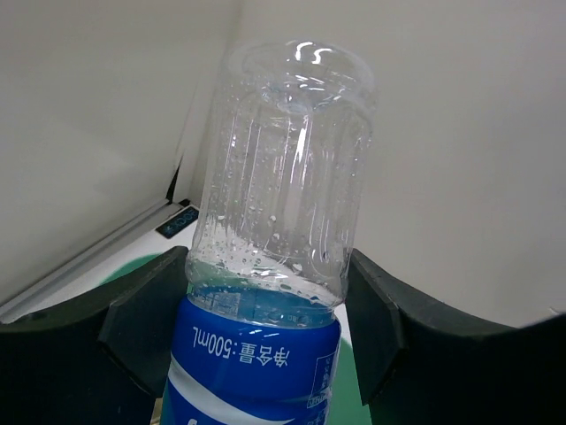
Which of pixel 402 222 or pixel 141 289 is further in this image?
pixel 402 222

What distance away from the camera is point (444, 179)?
1.825 feet

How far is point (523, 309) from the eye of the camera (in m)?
0.61

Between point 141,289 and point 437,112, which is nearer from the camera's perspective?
point 141,289

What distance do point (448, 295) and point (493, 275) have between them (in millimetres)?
87

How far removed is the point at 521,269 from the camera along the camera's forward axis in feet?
1.89

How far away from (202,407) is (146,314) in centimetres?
3.4

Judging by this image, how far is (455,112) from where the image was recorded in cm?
50.3

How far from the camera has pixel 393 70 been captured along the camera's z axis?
50.9 cm

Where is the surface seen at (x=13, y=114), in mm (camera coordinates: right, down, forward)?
(-244, -94, 319)

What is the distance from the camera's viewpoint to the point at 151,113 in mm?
512

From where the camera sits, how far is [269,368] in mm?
108

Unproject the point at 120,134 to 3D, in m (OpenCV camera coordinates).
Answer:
(-0.214, -0.112, 0.474)

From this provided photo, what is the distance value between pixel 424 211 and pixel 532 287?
22.3 cm

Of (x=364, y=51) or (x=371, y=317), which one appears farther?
(x=364, y=51)

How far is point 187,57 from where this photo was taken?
51.4 centimetres

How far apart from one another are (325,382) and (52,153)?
0.40 meters
